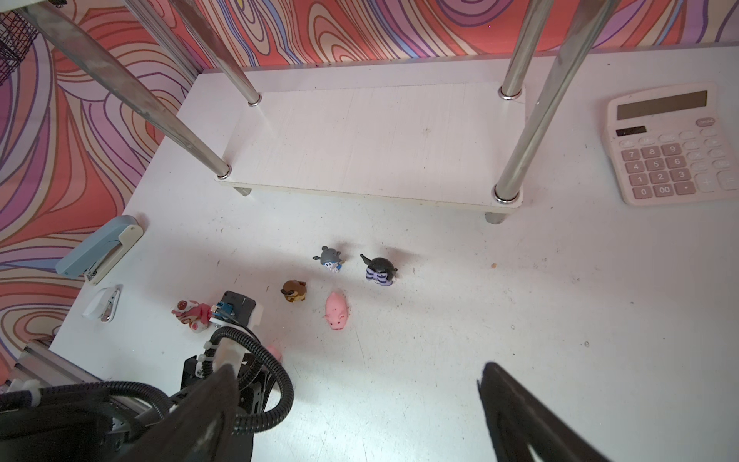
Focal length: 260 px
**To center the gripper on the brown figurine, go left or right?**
Left.

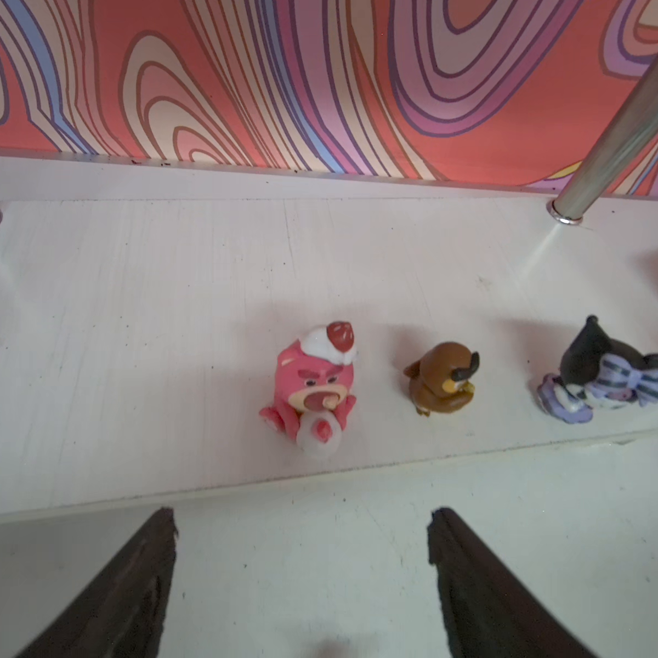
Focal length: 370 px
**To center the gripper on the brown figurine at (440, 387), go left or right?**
Right.

